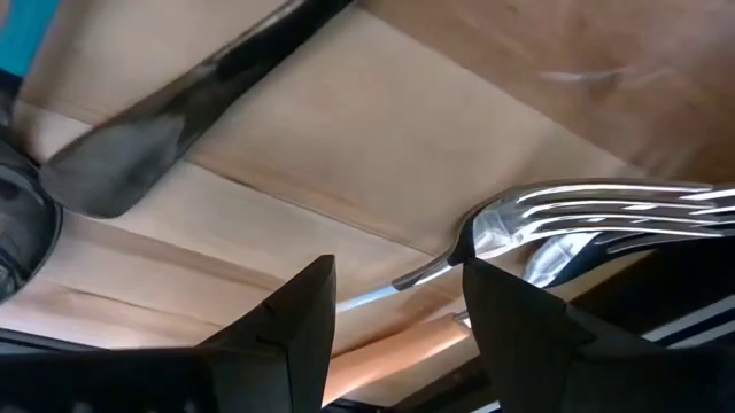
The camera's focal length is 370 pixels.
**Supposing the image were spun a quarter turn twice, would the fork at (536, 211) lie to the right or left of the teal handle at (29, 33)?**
left

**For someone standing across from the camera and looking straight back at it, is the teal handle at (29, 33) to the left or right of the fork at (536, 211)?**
right

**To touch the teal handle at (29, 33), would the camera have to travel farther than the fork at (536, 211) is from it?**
no

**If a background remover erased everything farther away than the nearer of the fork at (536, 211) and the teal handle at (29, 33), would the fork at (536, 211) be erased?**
yes

